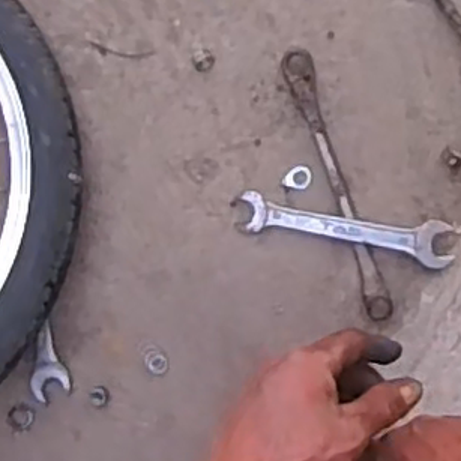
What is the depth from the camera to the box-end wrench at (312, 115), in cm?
73.7
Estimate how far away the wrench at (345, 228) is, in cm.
74.0
